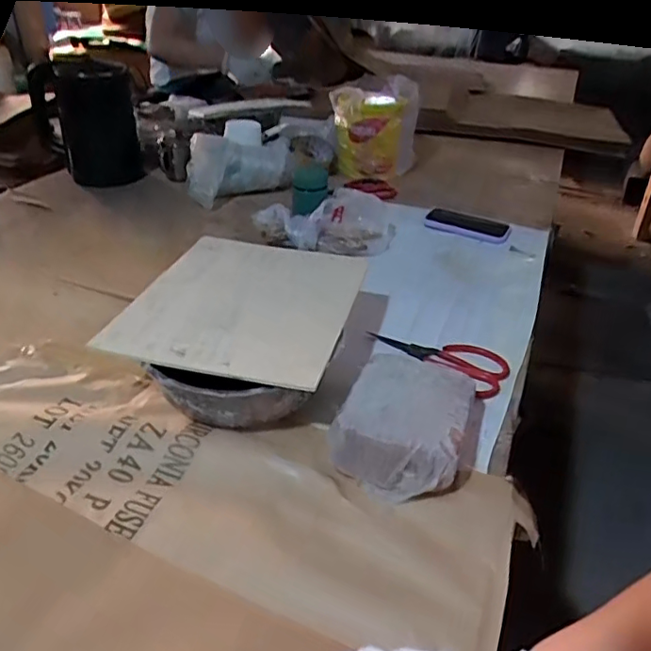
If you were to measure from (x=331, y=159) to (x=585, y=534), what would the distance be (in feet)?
3.996

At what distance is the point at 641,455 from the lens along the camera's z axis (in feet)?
5.114

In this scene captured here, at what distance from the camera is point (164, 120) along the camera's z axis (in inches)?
55.02

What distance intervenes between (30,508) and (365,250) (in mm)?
644

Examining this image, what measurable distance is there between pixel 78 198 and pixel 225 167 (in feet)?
1.027

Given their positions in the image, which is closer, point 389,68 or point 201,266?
point 201,266

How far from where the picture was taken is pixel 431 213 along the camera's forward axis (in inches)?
42.92

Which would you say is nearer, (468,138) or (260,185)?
(260,185)

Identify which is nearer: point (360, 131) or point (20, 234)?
point (20, 234)

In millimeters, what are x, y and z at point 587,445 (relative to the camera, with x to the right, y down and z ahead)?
(736, 336, 1573)

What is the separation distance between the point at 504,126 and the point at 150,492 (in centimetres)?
158.2

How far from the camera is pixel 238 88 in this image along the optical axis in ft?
6.357

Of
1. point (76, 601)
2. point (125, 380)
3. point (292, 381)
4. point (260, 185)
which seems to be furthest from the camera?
point (260, 185)

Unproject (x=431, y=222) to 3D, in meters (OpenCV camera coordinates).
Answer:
(0.203, -0.196, 1.068)

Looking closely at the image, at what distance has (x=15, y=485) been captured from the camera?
1.615 ft

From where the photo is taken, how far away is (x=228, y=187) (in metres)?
1.227

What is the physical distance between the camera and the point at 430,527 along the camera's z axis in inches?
19.22

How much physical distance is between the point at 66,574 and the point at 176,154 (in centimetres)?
98.8

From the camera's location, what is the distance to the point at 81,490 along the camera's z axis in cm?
51.4

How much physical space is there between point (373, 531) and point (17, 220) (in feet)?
2.999

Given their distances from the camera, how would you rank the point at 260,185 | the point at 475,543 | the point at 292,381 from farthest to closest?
the point at 260,185 > the point at 292,381 > the point at 475,543

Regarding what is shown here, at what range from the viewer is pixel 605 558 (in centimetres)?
150.1

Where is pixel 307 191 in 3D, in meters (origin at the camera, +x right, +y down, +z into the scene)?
(-0.034, -0.253, 1.058)
